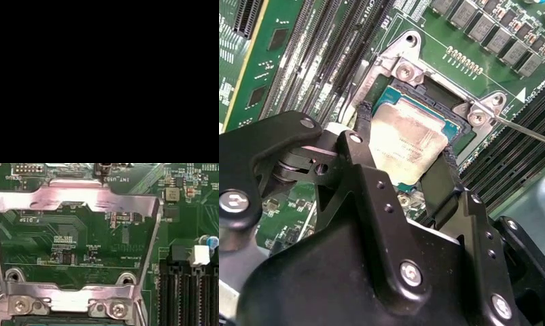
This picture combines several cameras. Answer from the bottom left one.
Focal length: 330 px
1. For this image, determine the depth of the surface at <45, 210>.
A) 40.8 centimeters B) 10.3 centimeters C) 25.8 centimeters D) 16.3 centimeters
D) 16.3 centimeters
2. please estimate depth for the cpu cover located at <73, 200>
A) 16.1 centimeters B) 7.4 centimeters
A) 16.1 centimeters
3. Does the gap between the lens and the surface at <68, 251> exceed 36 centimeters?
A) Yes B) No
B) No
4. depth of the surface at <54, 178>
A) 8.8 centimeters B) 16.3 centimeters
B) 16.3 centimeters
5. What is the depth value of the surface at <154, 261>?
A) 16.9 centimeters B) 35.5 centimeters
A) 16.9 centimeters
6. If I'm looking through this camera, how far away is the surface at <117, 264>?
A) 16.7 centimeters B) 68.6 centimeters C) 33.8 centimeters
A) 16.7 centimeters
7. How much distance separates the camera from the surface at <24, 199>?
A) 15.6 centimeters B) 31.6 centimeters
A) 15.6 centimeters
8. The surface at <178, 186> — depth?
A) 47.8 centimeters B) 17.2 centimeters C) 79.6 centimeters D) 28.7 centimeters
B) 17.2 centimeters
